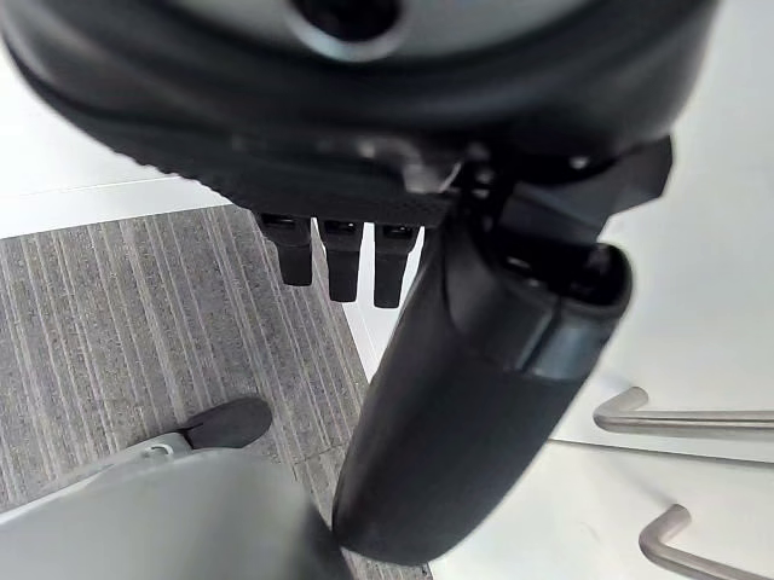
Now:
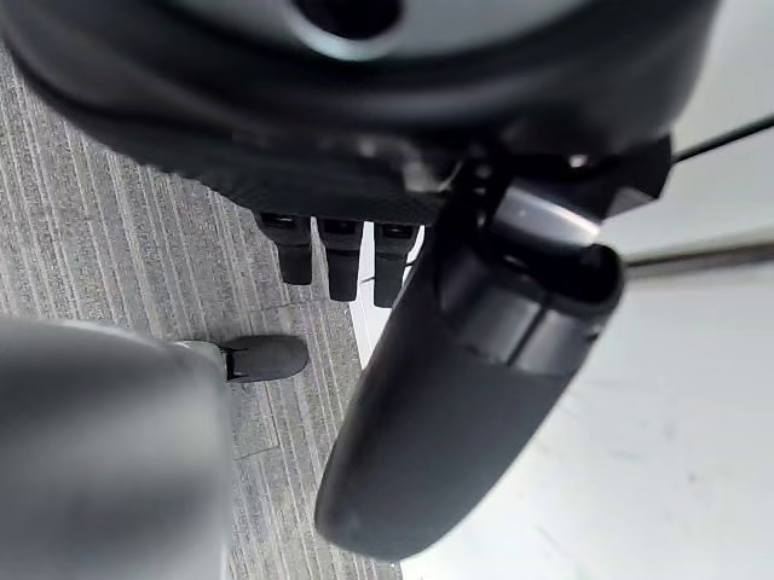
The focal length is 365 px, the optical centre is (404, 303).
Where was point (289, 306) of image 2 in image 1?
[332, 453]
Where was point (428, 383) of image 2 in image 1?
on the gripper
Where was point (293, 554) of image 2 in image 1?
out of view
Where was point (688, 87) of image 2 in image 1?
on the gripper
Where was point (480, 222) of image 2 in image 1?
on the gripper
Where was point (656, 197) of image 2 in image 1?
on the gripper
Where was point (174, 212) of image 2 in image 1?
[219, 382]
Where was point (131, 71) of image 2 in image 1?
on the gripper
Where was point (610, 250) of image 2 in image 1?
on the gripper
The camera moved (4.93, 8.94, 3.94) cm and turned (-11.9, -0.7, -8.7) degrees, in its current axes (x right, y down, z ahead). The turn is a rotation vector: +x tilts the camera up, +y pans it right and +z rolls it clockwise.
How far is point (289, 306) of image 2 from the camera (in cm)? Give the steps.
Match in image 1: (332, 453)
Lens distortion: small
Without the rotation = (332, 453) rotated by (11.9, 0.7, 8.7) degrees = (326, 359)
Shift in y = 359 - 306 = 53 px
Pixels from centre = 359 - 303 = 56 px
Depth = (focal length * move down - pixels from centre * move ahead) / shift = (365 * 8.94 - 56 * 3.94) / 53 = (3263.1 - 220.64) / 53 = 3042.46 / 53 = 57.4 cm
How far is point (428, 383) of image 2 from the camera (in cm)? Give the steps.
Match in image 1: it moves with the camera, so can't triangulate
Estimated depth: about 6.0 cm
